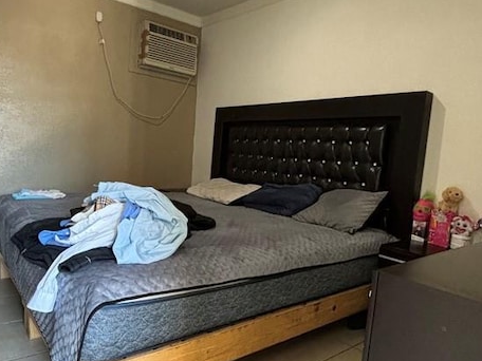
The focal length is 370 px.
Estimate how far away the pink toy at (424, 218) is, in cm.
223.6
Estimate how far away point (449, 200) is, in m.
2.184
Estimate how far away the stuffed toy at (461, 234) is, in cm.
207.0
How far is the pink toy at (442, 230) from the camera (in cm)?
215.4
